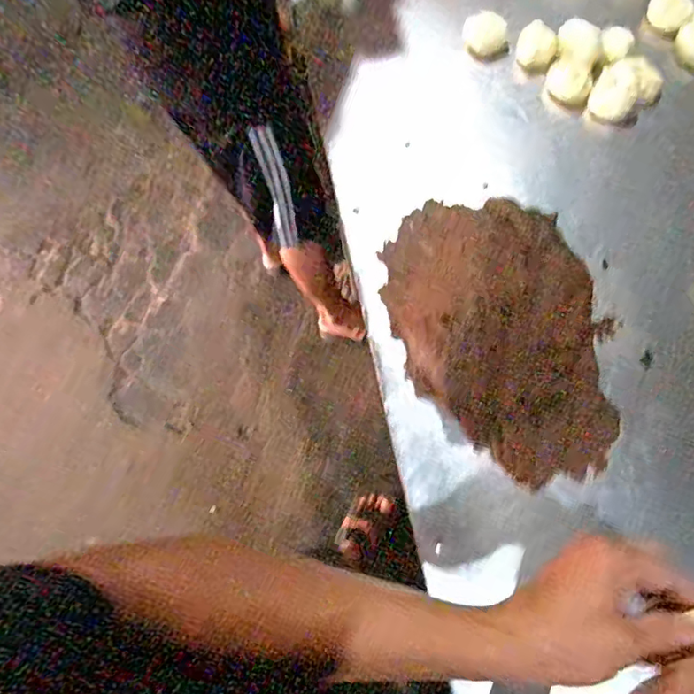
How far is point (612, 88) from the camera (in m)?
0.696
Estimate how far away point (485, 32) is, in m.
0.713
